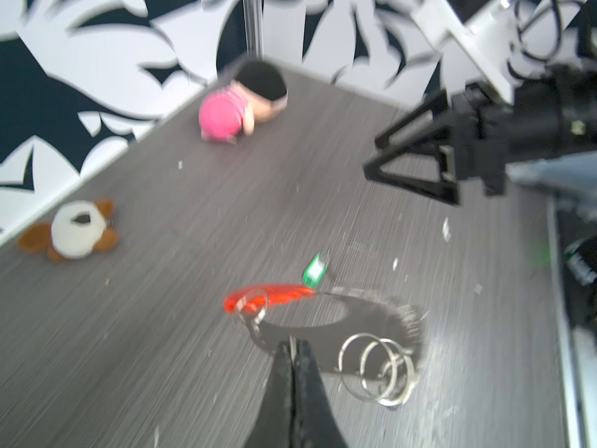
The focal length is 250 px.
* **Euclidean the surface at 10,382–the surface at 293,417:** 0.38 meters.
* **camera-to-surface at 66,151 distance:** 0.40 meters.
* **farther from lens, the surface at 162,425 or the surface at 539,312:** The surface at 539,312.
* **the surface at 10,382 observed depth:** 0.27 meters.
* **3D distance between the surface at 435,271 and the surface at 66,151:** 0.61 meters.
* **direct distance the surface at 539,312–the surface at 162,425:** 0.48 meters.
* **camera distance the surface at 435,271 minus the surface at 293,417:** 0.30 meters.
* **distance camera to the surface at 446,363:** 0.31 meters.
